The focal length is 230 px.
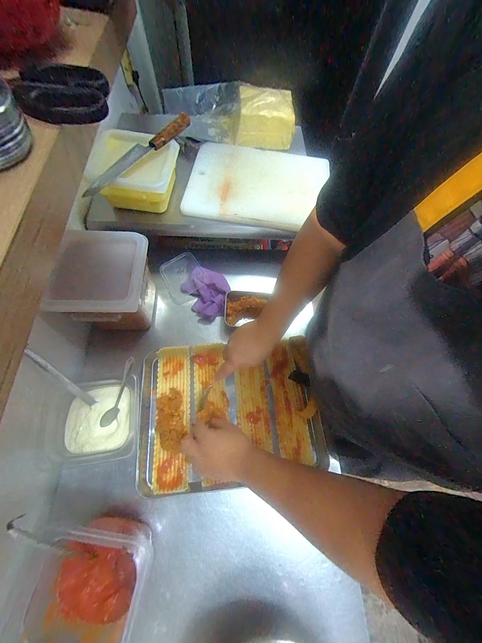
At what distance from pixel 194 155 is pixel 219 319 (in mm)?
497

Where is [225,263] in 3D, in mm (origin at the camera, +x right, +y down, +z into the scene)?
(-46, -177, 708)

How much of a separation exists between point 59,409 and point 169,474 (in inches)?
10.01

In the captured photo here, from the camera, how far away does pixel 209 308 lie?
62.7 cm

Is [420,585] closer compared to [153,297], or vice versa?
[420,585]

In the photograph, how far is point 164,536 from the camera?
0.459 m

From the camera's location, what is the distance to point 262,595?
1.421 feet

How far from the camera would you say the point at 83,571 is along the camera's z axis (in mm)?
392

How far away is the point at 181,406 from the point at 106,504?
0.759ft

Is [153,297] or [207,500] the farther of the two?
[153,297]

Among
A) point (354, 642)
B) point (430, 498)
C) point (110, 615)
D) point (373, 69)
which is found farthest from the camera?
point (373, 69)

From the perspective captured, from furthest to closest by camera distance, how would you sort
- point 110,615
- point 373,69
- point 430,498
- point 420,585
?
1. point 373,69
2. point 110,615
3. point 430,498
4. point 420,585

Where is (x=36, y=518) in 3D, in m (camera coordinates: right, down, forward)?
(-0.383, 0.370, 0.437)

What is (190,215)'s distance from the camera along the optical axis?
610 mm

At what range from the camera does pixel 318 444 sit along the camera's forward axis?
0.532 m

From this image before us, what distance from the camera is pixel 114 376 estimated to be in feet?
2.054

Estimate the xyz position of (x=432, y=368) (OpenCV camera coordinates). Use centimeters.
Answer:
(16.2, 4.0, 19.7)

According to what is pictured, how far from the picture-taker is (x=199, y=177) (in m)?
0.646

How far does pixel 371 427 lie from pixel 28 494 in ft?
2.002

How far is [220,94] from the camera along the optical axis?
711mm

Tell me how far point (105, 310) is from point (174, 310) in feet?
0.717

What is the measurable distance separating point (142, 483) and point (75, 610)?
177 millimetres
